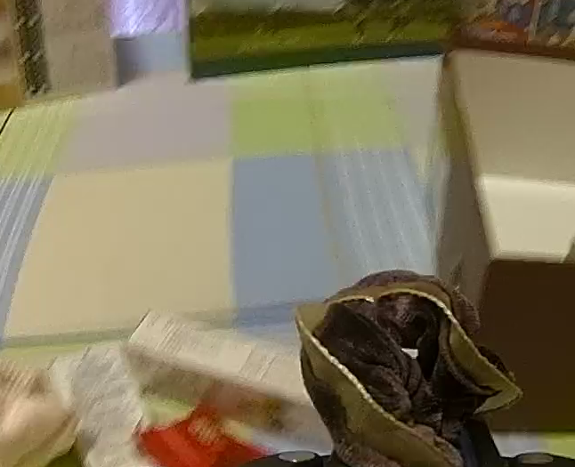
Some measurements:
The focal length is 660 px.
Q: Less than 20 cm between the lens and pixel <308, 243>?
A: No
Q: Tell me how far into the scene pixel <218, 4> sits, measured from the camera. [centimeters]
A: Approximately 58.4 cm.
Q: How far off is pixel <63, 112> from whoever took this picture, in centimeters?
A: Close to 58.2 cm.
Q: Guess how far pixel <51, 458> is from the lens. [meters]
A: 0.282 m or so.
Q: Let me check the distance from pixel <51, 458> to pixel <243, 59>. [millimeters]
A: Roughly 439 mm in a straight line.
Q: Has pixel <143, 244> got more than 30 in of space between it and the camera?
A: No
